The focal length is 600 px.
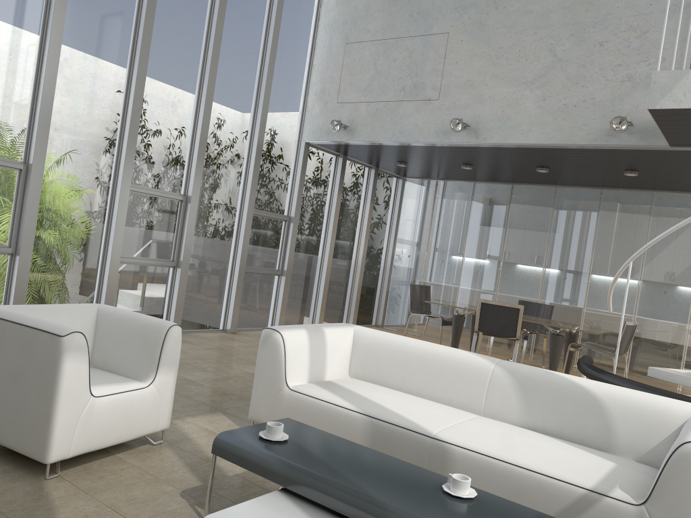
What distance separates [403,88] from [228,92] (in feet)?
7.11

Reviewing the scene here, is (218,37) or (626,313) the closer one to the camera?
(218,37)

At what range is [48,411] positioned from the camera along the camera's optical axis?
2.75 m

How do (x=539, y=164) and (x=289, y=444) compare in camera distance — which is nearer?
(x=289, y=444)

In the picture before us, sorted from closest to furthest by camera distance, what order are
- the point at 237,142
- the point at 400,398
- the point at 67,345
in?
the point at 67,345, the point at 400,398, the point at 237,142

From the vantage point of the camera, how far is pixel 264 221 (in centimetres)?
806

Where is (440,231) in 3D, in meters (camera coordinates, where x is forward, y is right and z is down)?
(10.09, 1.61, -0.47)

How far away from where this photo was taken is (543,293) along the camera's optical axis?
906 cm

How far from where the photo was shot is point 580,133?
244 inches

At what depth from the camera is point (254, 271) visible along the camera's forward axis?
7.98 m

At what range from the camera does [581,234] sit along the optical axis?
877 cm

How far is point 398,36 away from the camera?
759cm

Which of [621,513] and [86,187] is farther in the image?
[86,187]

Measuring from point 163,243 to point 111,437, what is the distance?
4.00 meters

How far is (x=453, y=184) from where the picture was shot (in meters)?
10.0

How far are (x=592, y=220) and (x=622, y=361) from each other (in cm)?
204

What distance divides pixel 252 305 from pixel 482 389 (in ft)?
16.0

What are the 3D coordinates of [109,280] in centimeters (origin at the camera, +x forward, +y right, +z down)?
(617, -243, 22)

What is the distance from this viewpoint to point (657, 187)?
26.1 ft

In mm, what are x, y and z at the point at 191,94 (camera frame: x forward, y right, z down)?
(6843, -1763, -1879)

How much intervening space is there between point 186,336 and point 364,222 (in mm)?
3916

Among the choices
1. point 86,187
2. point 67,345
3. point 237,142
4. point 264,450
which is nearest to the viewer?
point 264,450

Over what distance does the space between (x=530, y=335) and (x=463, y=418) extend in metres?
6.02
